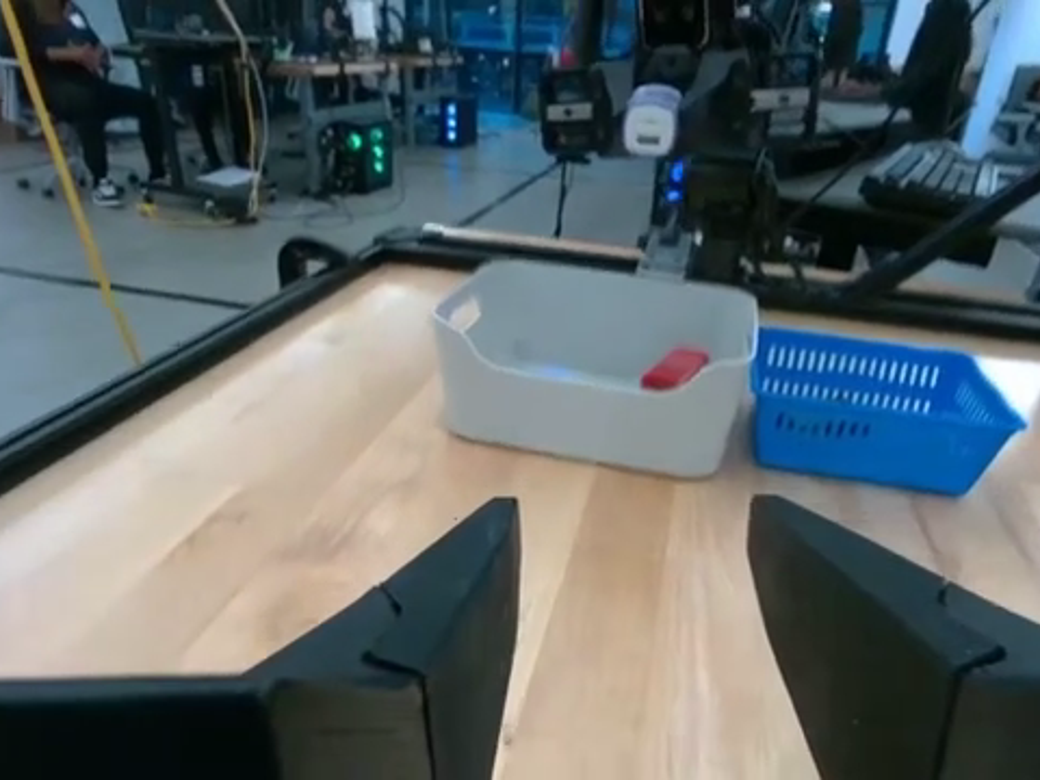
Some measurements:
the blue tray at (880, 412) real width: 14.3 centimetres
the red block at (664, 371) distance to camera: 44.2 centimetres
